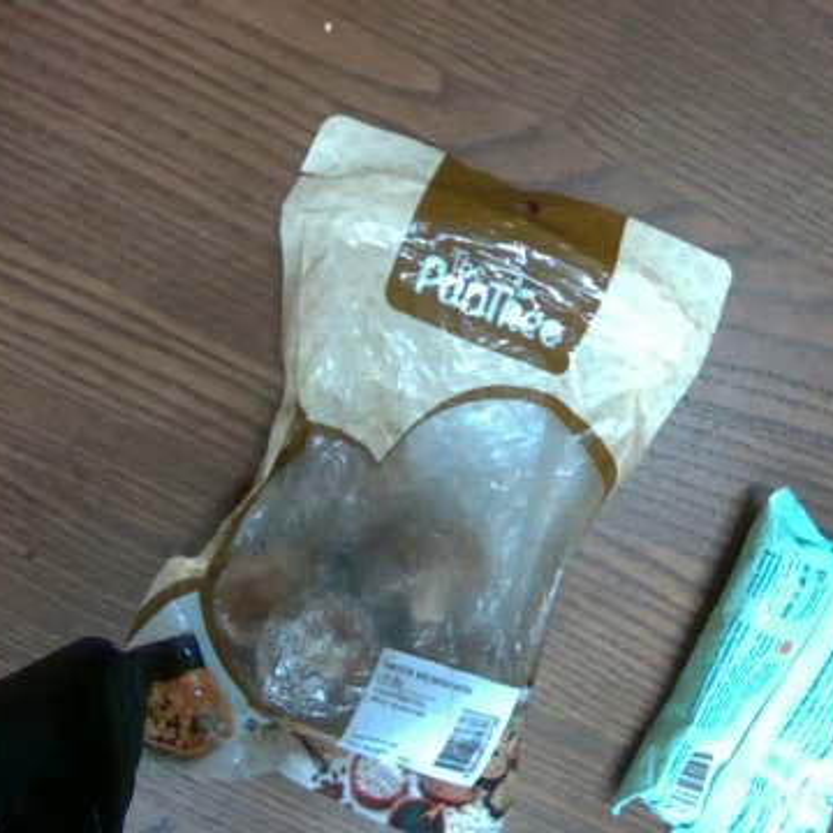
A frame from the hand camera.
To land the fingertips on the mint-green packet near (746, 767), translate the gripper 9 cm right, 15 cm down and 11 cm forward.
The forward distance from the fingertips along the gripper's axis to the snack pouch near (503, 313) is 17 cm.
